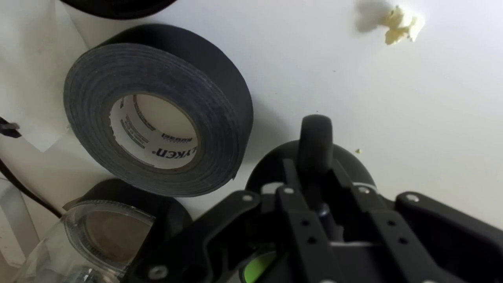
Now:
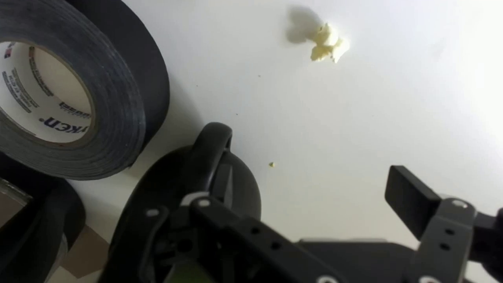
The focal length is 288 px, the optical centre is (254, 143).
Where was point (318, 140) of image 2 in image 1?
[404, 119]
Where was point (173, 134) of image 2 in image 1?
[261, 141]
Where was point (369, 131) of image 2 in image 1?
[459, 99]
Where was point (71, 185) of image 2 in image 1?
[179, 202]
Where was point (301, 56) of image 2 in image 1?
[375, 42]
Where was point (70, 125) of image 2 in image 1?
[176, 152]
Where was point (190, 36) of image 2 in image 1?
[265, 52]
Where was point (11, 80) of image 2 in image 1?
[126, 125]
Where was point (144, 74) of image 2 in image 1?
[234, 95]
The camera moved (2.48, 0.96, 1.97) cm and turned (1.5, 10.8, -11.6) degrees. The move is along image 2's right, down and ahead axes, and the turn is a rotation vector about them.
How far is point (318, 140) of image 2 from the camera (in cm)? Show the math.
Same point in image 1: (404, 119)
Lens distortion: small
Corrected for the turn = (404, 119) rotated by (-1.5, -10.8, 11.6) degrees = (342, 151)
Parallax in x = 342 - 318 = 24 px
Pixels from centre = 342 - 254 = 88 px
Depth = (focal length * move right - pixels from centre * move ahead) / parallax = (288 * 2.48 - 88 * 1.97) / 24 = (714.24 - 173.36) / 24 = 540.88 / 24 = 22.5 cm
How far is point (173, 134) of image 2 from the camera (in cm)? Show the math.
Same point in image 1: (261, 141)
Lens distortion: small
Corrected for the turn = (261, 141) rotated by (-1.5, -10.8, 11.6) degrees = (206, 144)
Parallax in x = 206 - 173 = 33 px
Pixels from centre = 206 - 254 = -48 px
Depth = (focal length * move right - pixels from centre * move ahead) / parallax = (288 * 2.48 - (-48) * 1.97) / 33 = (714.24 - (-94.56)) / 33 = 808.8 / 33 = 24.5 cm
